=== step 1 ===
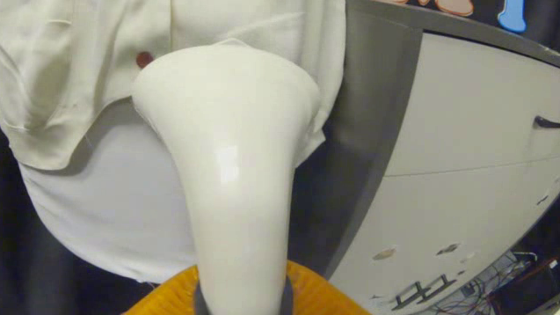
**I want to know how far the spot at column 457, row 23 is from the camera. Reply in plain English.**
The camera's distance to the spot at column 457, row 23 comes out to 14.2 centimetres.

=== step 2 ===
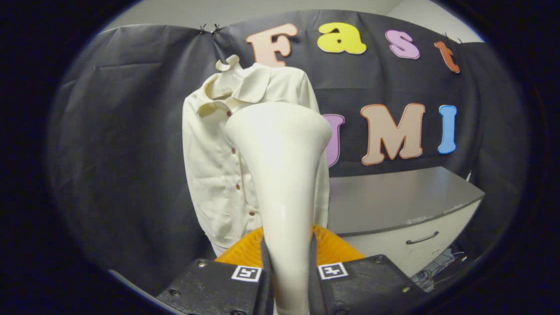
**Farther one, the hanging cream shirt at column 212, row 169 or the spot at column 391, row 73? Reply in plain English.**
Out of the hanging cream shirt at column 212, row 169 and the spot at column 391, row 73, the one further from the camera is the spot at column 391, row 73.

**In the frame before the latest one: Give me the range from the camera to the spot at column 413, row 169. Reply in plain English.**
The estimated depth of the spot at column 413, row 169 from the camera is 22.9 centimetres.

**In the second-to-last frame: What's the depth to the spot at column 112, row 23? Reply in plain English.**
The spot at column 112, row 23 has a depth from the camera of 15.4 centimetres.

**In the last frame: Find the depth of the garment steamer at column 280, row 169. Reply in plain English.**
From where the picture was taken, the garment steamer at column 280, row 169 is about 11.5 centimetres away.

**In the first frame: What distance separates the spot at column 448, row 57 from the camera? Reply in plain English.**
Seen from the camera, the spot at column 448, row 57 lies at a depth of 15.7 centimetres.

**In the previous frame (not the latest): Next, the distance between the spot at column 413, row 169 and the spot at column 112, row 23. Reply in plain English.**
The distance of the spot at column 413, row 169 from the spot at column 112, row 23 is about 27.5 centimetres.

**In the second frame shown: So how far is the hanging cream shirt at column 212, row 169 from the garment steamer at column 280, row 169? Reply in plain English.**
The straight-line distance between the hanging cream shirt at column 212, row 169 and the garment steamer at column 280, row 169 is 32.7 centimetres.

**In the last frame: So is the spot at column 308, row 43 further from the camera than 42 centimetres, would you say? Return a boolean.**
True

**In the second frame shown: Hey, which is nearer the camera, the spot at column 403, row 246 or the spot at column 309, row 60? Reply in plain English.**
Comparing the spot at column 403, row 246 and the spot at column 309, row 60, the smaller distance from the camera belongs to the spot at column 403, row 246.

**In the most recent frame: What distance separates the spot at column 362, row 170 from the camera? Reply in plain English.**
The depth of the spot at column 362, row 170 is 67.2 centimetres.

